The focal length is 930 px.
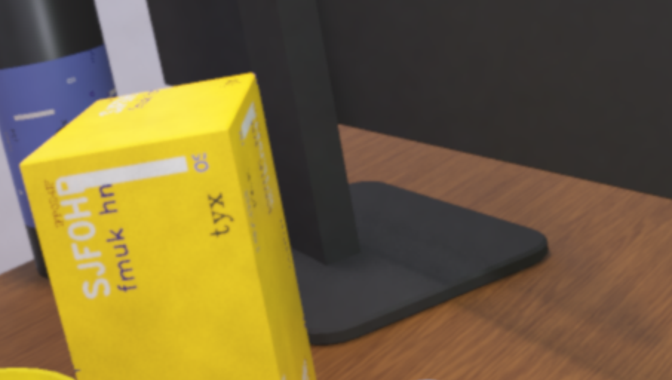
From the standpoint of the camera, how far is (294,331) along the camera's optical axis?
1.148 feet

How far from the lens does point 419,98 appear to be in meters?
0.474

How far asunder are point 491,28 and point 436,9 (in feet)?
0.130

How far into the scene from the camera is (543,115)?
0.395 meters

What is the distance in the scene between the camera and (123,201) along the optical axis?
0.909 feet

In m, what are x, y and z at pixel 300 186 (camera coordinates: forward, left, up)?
(0.569, 0.022, 0.002)

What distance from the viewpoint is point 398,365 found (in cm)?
45.6

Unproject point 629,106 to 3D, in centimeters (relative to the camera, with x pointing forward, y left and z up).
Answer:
(35.2, -10.9, 3.1)

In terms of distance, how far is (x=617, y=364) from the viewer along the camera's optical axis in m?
0.425

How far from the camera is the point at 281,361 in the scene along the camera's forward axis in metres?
0.303

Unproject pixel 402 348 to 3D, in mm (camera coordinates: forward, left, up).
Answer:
(473, -33, -79)

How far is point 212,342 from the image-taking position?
291mm

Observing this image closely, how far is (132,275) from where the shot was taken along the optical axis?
284mm
